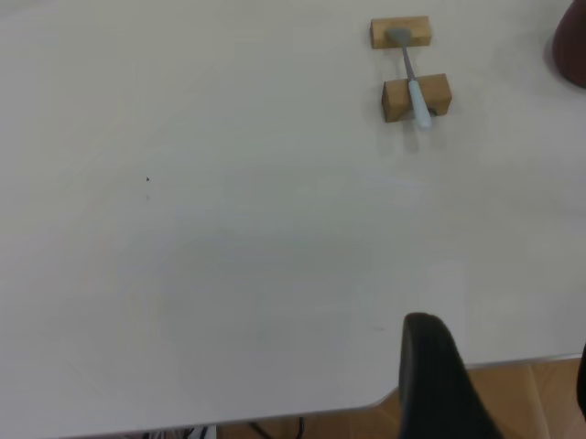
| range to the spoon @ x=414, y=81 | 538 millimetres. |
| sensor-to-point at x=187, y=229 distance | 519 millimetres. |
| lens-to-point at x=309, y=208 distance | 523 millimetres. |
| viewer distance to the point at x=215, y=59 | 600 millimetres. |
